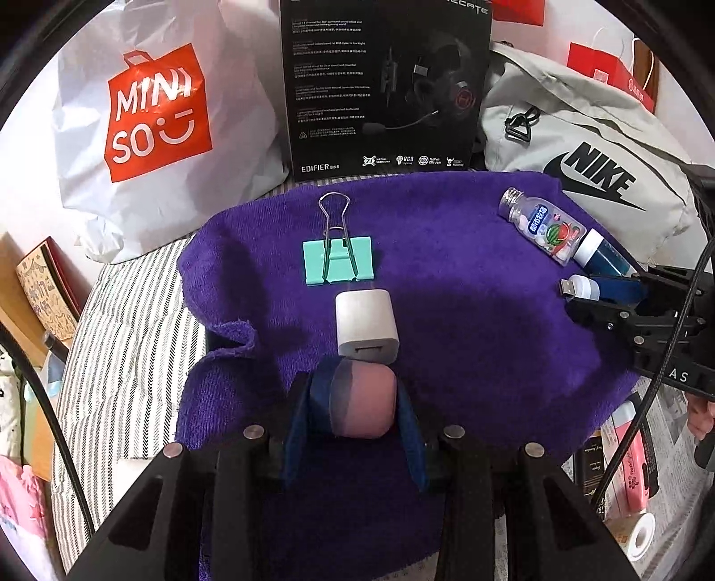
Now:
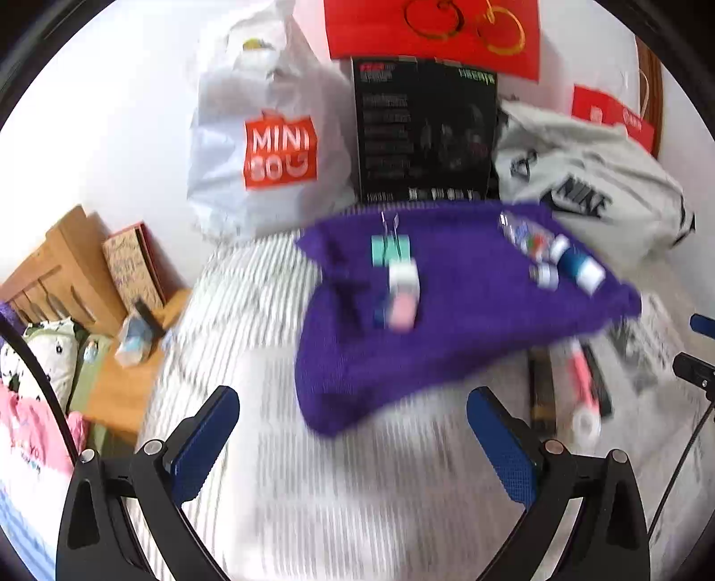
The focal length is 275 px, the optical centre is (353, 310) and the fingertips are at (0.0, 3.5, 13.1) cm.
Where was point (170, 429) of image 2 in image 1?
out of view
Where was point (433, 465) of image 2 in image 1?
out of view
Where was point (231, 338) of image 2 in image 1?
[108, 436]
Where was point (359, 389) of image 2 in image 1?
out of view
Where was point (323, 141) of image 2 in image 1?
[217, 82]
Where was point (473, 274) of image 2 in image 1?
[479, 295]
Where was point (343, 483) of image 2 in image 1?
out of view
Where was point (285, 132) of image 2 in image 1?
[157, 80]
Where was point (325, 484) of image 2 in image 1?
out of view
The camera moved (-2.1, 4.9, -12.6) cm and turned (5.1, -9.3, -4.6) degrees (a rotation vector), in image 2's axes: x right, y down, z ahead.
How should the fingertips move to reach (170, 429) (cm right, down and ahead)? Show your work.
In image 1: out of view, so can't triangulate
Estimated depth ≈ 18.0 cm
Right of the camera ≈ -15.6 cm
Down from the camera ≈ 10.1 cm
Offset = (right, down, depth) - fingertips = (-15.6, 10.1, 18.0) - (0.0, 3.5, 13.1) = (-15.6, 6.6, 4.9) cm
Is that point where the fingertips would close? no
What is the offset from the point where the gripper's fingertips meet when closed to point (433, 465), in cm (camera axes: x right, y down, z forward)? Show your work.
In image 1: out of view, so can't triangulate
Estimated depth ≈ 15.5 cm
Right of the camera ≈ 5.3 cm
Down from the camera ≈ 10.2 cm
Offset = (right, down, depth) - fingertips = (5.3, 10.2, 15.5) - (0.0, 3.5, 13.1) = (5.3, 6.7, 2.4) cm
Is that point where the fingertips would close? no
